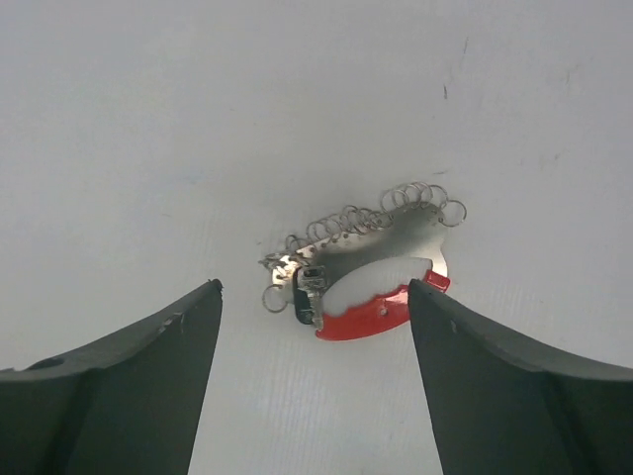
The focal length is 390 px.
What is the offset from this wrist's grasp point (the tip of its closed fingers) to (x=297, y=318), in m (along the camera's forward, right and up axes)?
(0.165, -0.015, -0.044)

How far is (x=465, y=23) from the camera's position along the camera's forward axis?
31.0 centimetres

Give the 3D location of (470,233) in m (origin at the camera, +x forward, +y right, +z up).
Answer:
(0.308, 0.122, 0.008)

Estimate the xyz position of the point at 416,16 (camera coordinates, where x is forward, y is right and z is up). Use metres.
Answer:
(0.313, 0.081, 0.185)

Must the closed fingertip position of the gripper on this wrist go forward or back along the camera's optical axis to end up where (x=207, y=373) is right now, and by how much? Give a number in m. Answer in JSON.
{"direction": "back", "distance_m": 0.022}

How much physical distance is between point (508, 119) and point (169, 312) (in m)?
0.303

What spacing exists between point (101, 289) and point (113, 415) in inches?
11.66

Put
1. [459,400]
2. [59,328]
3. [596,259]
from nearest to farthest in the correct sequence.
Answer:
[459,400] < [596,259] < [59,328]

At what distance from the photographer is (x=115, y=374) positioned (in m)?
0.071

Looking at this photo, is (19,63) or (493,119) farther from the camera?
(19,63)

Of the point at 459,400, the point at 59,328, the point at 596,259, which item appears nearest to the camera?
the point at 459,400

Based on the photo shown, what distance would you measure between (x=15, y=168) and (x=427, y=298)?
1.230 ft

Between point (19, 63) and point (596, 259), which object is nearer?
point (596, 259)

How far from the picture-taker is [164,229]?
1.063 ft

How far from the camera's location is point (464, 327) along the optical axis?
0.095m

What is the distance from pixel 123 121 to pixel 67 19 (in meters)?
0.103

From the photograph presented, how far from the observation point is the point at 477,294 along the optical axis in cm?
30.7

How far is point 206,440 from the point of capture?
1.051 ft

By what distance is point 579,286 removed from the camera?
302 mm

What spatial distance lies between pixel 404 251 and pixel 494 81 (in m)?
0.155

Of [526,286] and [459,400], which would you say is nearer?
[459,400]

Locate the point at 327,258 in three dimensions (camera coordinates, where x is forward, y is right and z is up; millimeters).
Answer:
(312, 8, -13)

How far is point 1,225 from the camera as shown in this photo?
33.3 centimetres

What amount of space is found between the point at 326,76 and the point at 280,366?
24.2cm

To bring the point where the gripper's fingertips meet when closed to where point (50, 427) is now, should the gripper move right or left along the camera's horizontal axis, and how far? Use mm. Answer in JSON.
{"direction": "left", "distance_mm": 38}

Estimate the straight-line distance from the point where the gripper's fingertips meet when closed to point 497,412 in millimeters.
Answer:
84

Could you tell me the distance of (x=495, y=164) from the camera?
30.8cm
